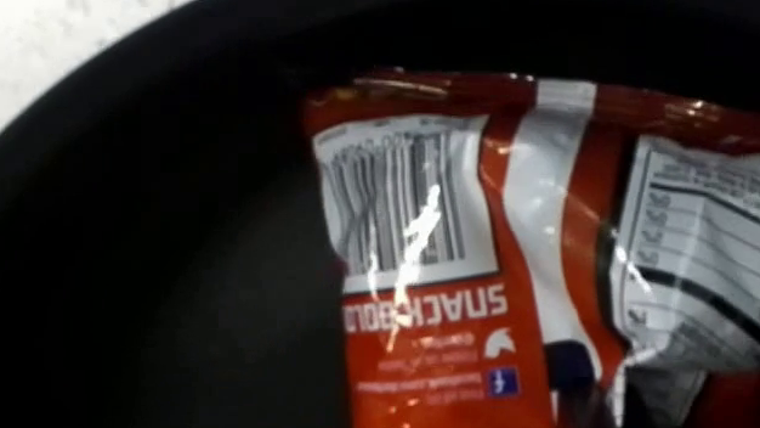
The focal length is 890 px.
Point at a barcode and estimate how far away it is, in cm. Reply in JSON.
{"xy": [391, 197], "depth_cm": 16.8}
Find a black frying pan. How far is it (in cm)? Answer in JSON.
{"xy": [95, 379], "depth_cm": 22.3}
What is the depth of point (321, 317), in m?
0.22
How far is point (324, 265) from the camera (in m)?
0.21
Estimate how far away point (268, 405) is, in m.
0.23
